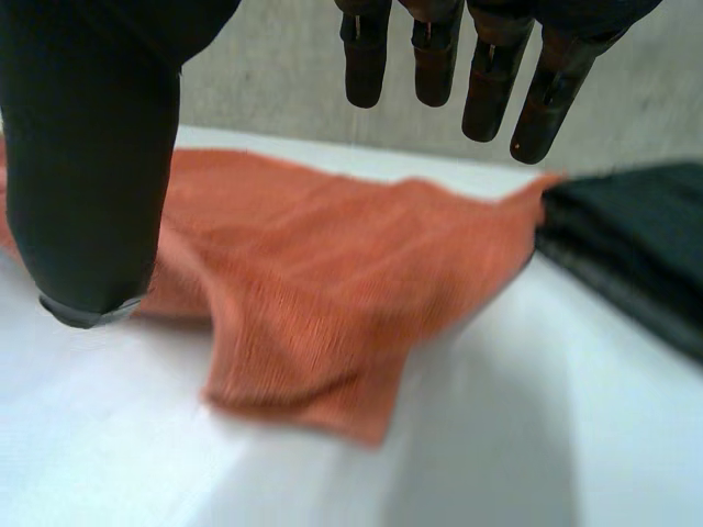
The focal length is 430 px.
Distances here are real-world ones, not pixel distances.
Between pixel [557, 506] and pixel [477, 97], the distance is one hundred fifty-three millimetres.
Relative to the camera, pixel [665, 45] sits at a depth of five hundred thirty millimetres.
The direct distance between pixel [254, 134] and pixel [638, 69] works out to six hundred ten millimetres.
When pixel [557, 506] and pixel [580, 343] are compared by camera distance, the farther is pixel [580, 343].
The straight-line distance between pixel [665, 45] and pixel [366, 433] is six hundred nineteen millimetres.
